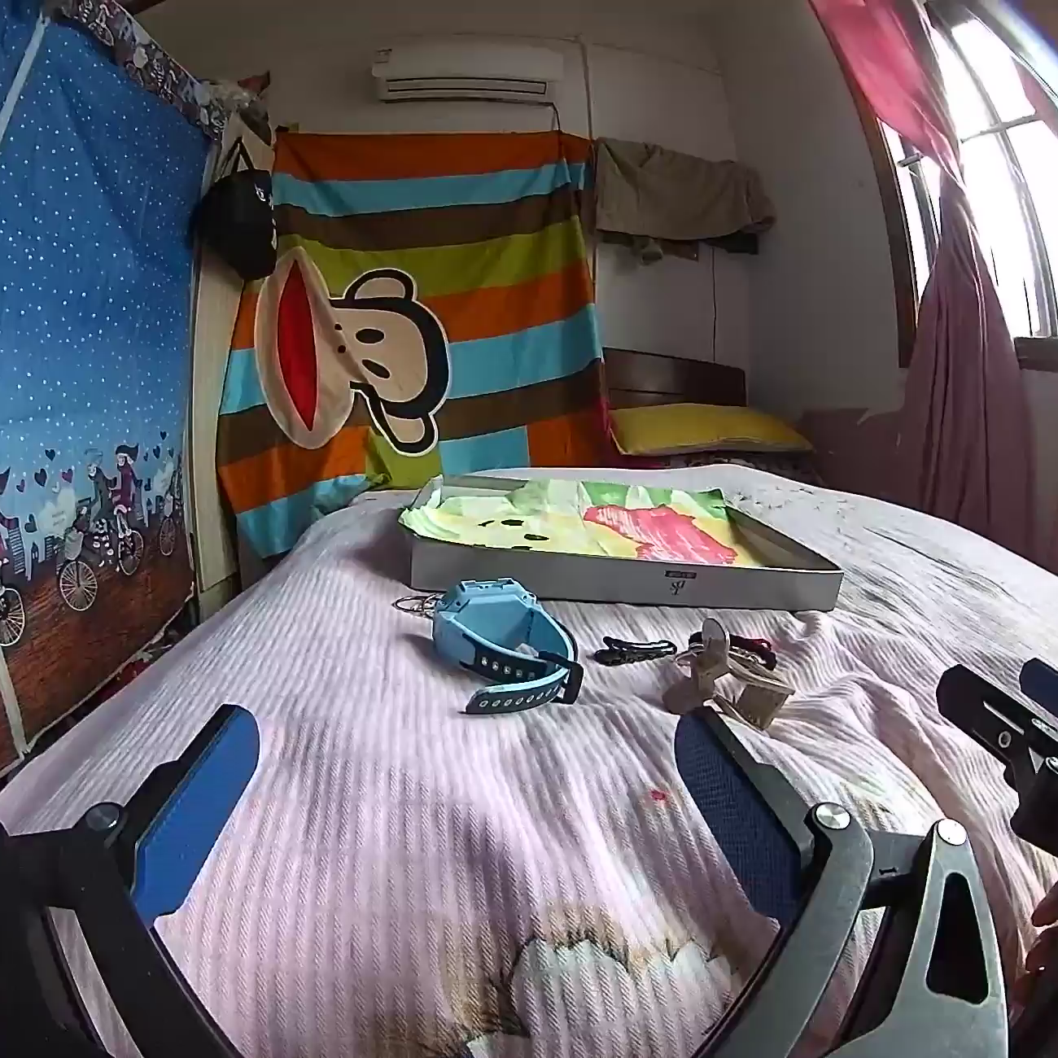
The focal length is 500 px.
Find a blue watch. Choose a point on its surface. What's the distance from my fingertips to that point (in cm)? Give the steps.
Where the fingertips would meet: pixel (466, 698), depth ≈ 13.1 cm
Blue watch: pixel (482, 618), depth ≈ 25.1 cm
Forward = object depth − fingertip depth = 25.1 − 13.1 = 12.0 cm
Right of the fingertips ≈ 0.7 cm
Down from the fingertips ≈ -0.9 cm
Straight-line distance = √(forward² + right² + down²) = √(12.0² + 0.7² + (-0.9)²) = 12.1 cm
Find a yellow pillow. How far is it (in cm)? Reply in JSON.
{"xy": [662, 427], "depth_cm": 137.4}
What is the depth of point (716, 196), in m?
1.437
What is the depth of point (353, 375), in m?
1.439
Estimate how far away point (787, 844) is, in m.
0.058
